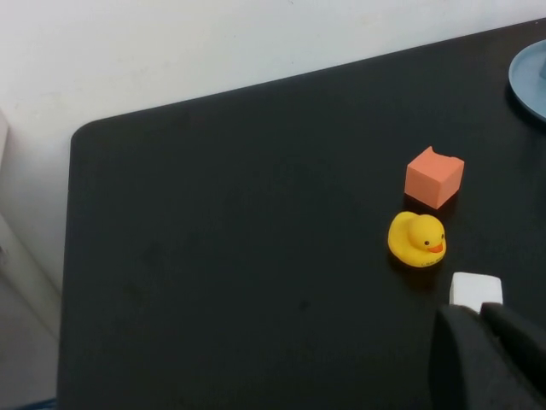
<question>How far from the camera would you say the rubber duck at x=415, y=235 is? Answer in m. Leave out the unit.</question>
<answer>0.434</answer>
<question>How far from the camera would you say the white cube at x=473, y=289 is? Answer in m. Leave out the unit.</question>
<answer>0.401</answer>
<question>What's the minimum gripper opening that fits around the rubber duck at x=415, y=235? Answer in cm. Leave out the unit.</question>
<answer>4.8</answer>
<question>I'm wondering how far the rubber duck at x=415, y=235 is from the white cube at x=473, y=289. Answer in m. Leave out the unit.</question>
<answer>0.063</answer>
